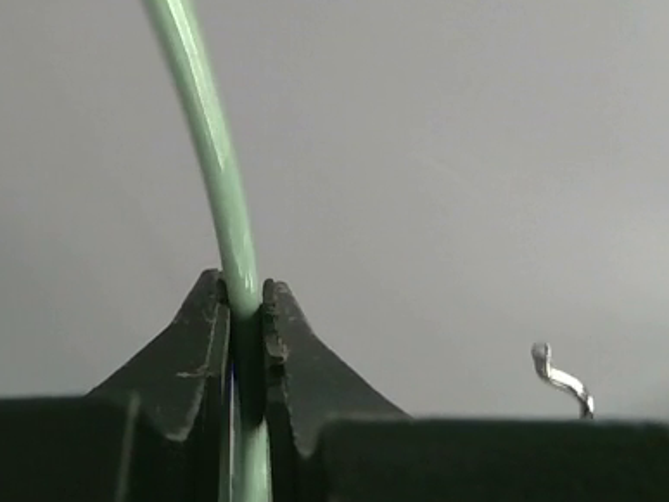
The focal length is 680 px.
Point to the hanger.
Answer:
(194, 113)

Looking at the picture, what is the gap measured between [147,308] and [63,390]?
11.0 cm

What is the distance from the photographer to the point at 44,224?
479 mm

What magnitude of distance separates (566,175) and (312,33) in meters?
0.221

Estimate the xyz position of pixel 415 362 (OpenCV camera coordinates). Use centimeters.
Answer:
(6.7, 9.4, 59.1)

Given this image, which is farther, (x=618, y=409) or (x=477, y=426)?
(x=618, y=409)

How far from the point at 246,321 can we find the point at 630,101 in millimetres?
455

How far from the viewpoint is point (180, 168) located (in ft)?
1.560

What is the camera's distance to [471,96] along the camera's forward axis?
1.575 feet

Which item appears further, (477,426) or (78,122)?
(78,122)

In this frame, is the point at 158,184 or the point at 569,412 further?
the point at 569,412

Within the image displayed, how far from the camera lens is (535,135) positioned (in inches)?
19.76

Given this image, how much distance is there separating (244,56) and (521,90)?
196 millimetres

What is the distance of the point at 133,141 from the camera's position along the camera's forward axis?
460 mm

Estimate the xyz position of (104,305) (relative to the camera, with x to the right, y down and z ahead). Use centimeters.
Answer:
(-18.1, 4.3, 51.9)

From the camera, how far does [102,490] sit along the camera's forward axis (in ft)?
0.111

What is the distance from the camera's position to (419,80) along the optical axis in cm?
46.9

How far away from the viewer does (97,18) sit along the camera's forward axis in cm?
41.8
